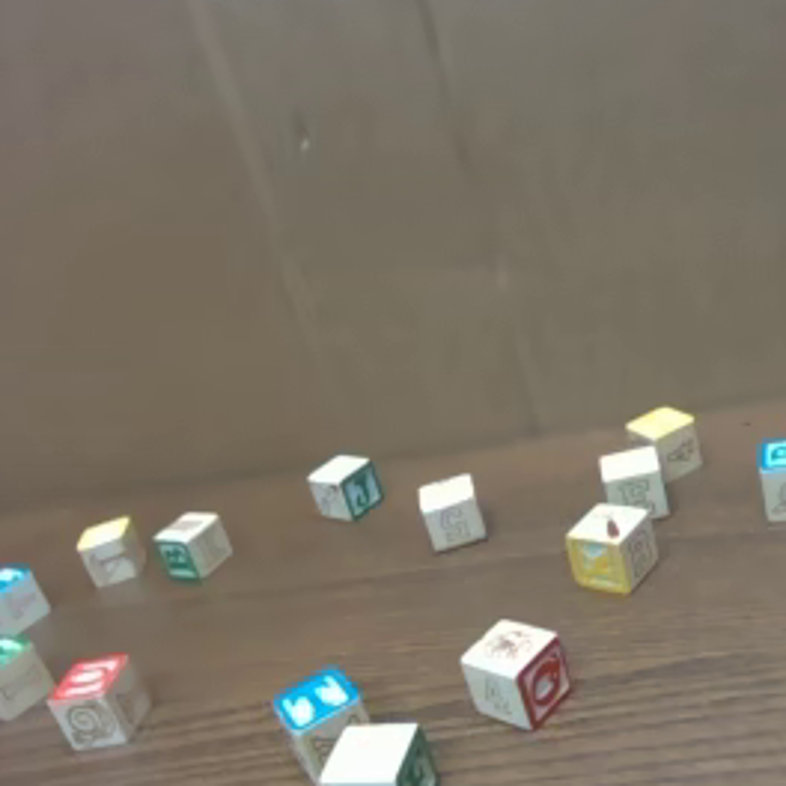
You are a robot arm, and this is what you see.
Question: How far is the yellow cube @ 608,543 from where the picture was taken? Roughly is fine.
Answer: The yellow cube @ 608,543 sits about 0.45 m away.

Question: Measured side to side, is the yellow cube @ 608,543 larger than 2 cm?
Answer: yes

